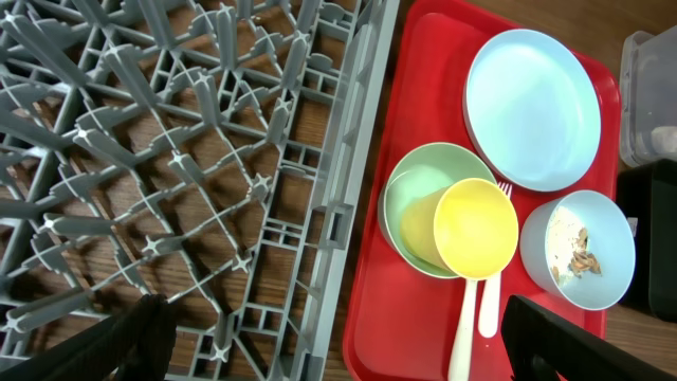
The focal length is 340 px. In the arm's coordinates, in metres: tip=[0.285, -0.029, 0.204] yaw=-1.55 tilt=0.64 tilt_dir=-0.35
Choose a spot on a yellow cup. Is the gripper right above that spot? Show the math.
Yellow cup: pixel (459, 229)
Where the gripper would land: (273, 262)
Gap right in the picture: about 0.168 m
Gap up in the picture: about 0.031 m
Picture right, in the arm's axes = (cos(yaw), sin(yaw)) = (cos(-1.55), sin(-1.55)) = (0.021, -1.000)
Picture up, in the arm's axes = (-sin(yaw), cos(yaw)) = (1.000, 0.021)
Move = gap right * picture right + gap up * picture up = 0.168 * (0.021, -1.000) + 0.031 * (1.000, 0.021) = (0.035, -0.167) m
Goal = tip + move = (0.285, -0.029) + (0.035, -0.167) = (0.320, -0.196) m
Length of the move = sqrt(0.035^2 + (-0.167)^2) = 0.171 m
Lined up (within 0.02 m)? 0.171 >= 0.02, so no
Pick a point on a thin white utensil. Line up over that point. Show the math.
Thin white utensil: pixel (488, 323)
Where the gripper would land: (273, 262)
Gap right in the picture: about 0.216 m
Gap up in the picture: about -0.062 m
Picture right, in the arm's axes = (cos(yaw), sin(yaw)) = (cos(-1.55), sin(-1.55)) = (0.021, -1.000)
Picture up, in the arm's axes = (-sin(yaw), cos(yaw)) = (1.000, 0.021)
Move = gap right * picture right + gap up * picture up = 0.216 * (0.021, -1.000) + (-0.062) * (1.000, 0.021) = (-0.057, -0.217) m
Goal = tip + move = (0.285, -0.029) + (-0.057, -0.217) = (0.228, -0.246) m
Length of the move = sqrt((-0.057)^2 + (-0.217)^2) = 0.224 m
Lined up before moving (within 0.02 m)? 0.224 >= 0.02, so no
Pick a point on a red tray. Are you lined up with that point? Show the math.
Red tray: pixel (405, 303)
Where the gripper would land: (273, 262)
Gap right in the picture: about 0.128 m
Gap up in the picture: about -0.041 m
Picture right, in the arm's axes = (cos(yaw), sin(yaw)) = (cos(-1.55), sin(-1.55)) = (0.021, -1.000)
Picture up, in the arm's axes = (-sin(yaw), cos(yaw)) = (1.000, 0.021)
Move = gap right * picture right + gap up * picture up = 0.128 * (0.021, -1.000) + (-0.041) * (1.000, 0.021) = (-0.038, -0.129) m
Goal = tip + move = (0.285, -0.029) + (-0.038, -0.129) = (0.247, -0.158) m
Length of the move = sqrt((-0.038)^2 + (-0.129)^2) = 0.134 m
Lined up (within 0.02 m)? 0.134 >= 0.02, so no
